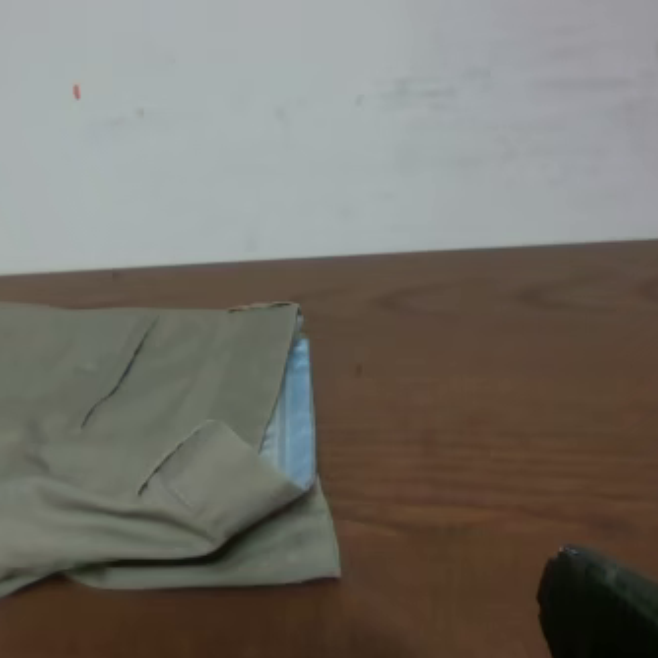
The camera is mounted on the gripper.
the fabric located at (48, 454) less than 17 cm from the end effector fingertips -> No
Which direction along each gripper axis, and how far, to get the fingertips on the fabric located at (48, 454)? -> 10.7 cm to the left, 13.0 cm down, 22.0 cm forward
